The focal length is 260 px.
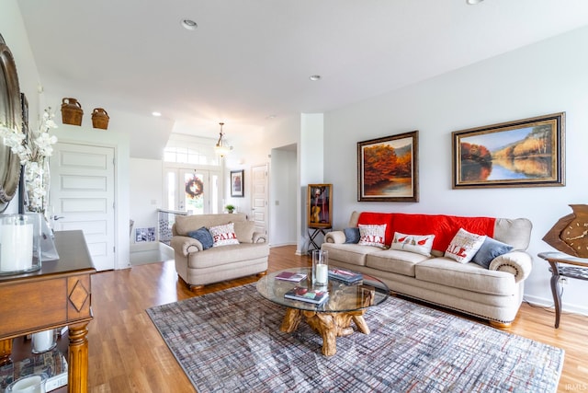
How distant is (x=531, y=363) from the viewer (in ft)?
6.03

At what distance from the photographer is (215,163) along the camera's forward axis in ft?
27.4

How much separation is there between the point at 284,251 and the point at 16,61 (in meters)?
4.73

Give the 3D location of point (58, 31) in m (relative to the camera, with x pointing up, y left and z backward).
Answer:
(1.66, 2.38, -2.64)

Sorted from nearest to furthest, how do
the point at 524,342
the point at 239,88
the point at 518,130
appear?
the point at 524,342
the point at 518,130
the point at 239,88

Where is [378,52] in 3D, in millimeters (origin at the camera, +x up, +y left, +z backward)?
(1653, -980, -3020)

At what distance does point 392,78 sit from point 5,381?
4.65 meters

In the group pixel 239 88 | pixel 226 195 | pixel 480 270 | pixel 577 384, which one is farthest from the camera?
pixel 226 195

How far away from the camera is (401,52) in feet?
9.92

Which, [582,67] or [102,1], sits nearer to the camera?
[102,1]

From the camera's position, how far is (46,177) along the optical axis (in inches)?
91.7

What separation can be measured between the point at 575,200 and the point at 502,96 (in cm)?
138

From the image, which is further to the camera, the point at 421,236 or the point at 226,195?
the point at 226,195

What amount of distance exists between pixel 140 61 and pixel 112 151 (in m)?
1.79

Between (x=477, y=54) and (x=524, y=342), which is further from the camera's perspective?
(x=477, y=54)

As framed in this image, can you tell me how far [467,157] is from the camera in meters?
3.41

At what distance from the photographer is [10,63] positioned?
164 cm

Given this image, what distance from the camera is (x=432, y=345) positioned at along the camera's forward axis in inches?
80.7

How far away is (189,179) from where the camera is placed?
782 cm

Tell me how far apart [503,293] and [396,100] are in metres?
3.00

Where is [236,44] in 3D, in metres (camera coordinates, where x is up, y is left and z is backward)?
(1.64, 0.62, -2.83)

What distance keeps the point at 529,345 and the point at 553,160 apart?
6.38 feet

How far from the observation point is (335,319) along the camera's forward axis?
6.73 feet
